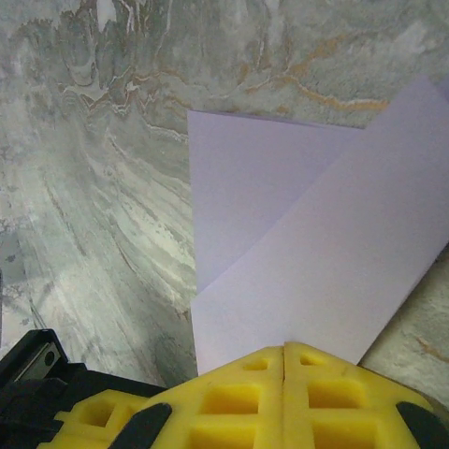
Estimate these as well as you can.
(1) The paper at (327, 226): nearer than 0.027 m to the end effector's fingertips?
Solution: No
